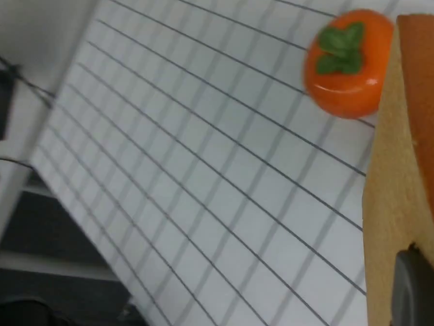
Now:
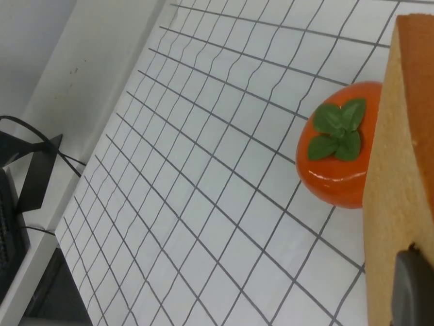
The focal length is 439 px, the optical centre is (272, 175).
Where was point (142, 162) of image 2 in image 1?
[128, 90]
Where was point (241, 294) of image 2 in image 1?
[243, 197]
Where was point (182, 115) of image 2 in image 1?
[165, 43]
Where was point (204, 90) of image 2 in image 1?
[187, 18]
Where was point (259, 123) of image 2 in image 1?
[252, 50]
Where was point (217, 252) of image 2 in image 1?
[216, 165]
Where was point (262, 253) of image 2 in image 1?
[262, 162]
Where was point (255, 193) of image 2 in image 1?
[253, 114]
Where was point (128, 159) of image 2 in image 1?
[110, 87]
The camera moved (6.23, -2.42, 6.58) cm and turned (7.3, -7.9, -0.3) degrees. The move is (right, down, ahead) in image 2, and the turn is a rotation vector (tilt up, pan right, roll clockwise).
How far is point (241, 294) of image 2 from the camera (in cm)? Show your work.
Match in image 1: (243, 197)
Lens distortion: small
With the camera's turn undone = (243, 197) rotated by (-7.3, 7.9, 0.3) degrees = (303, 254)
Shift in x = 303 - 241 = 62 px
Pixels from centre = 303 - 272 = 31 px
Depth = (focal length * move right - pixels from centre * move ahead) / shift = (439 * 6.23 - 31 * 6.58) / 62 = (2734.97 - 203.98) / 62 = 2530.99 / 62 = 40.8 cm
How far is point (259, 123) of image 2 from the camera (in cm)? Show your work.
Match in image 1: (252, 50)
Lens distortion: small
With the camera's turn undone = (252, 50) rotated by (-7.3, 7.9, 0.3) degrees = (313, 108)
Shift in x = 313 - 259 = 54 px
Pixels from centre = 313 - 272 = 41 px
Depth = (focal length * move right - pixels from centre * move ahead) / shift = (439 * 6.23 - 41 * 6.58) / 54 = (2734.97 - 269.78) / 54 = 2465.19 / 54 = 45.7 cm
